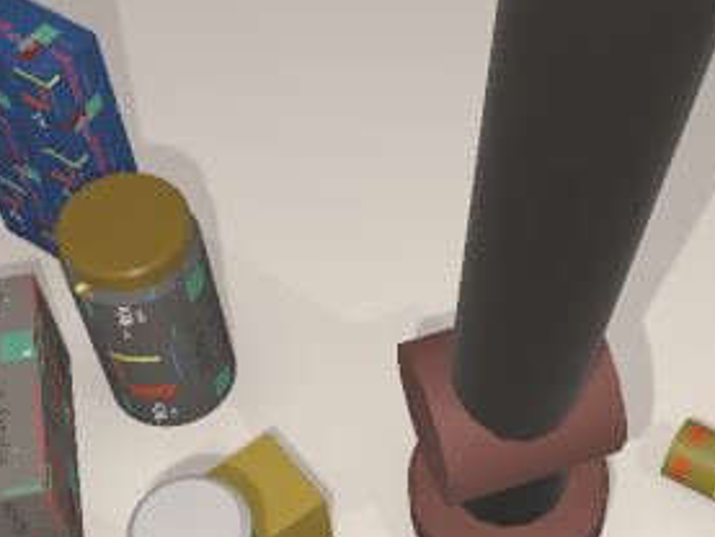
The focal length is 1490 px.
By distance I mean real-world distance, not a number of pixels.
range the point at [78, 262] to the point at [130, 349]: 61 millimetres
3D dist the point at [610, 254] to the point at [254, 509]: 307 millimetres
measured depth of the point at [610, 254]: 477 millimetres
